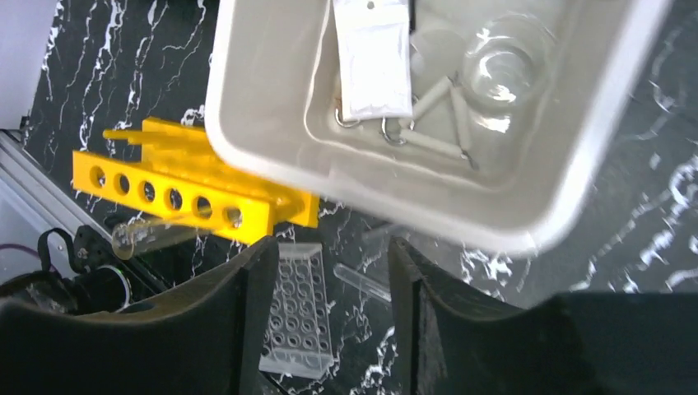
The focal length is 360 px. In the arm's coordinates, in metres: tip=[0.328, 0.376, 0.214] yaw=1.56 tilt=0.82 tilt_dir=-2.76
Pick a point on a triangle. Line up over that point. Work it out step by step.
Triangle: pixel (436, 123)
Going straight down, the gripper lands at: (418, 193)
Gap right in the picture ≈ 0.016 m
Gap up in the picture ≈ 0.063 m
Picture right, in the arm's axes = (cos(yaw), sin(yaw)) = (cos(1.56), sin(1.56)) = (0.011, 1.000)
Picture up, in the arm's axes = (-sin(yaw), cos(yaw)) = (-1.000, 0.011)
Move = gap right · picture right + gap up · picture up = 0.016 · (0.011, 1.000) + 0.063 · (-1.000, 0.011) = (-0.063, 0.017) m
New position = tip + move = (0.328, 0.376) + (-0.063, 0.017) = (0.265, 0.393) m
Length of the move = √((-0.063)² + 0.017²) = 0.065 m
Lined up already (within 0.02 m)? 0.065 ≥ 0.02, so no
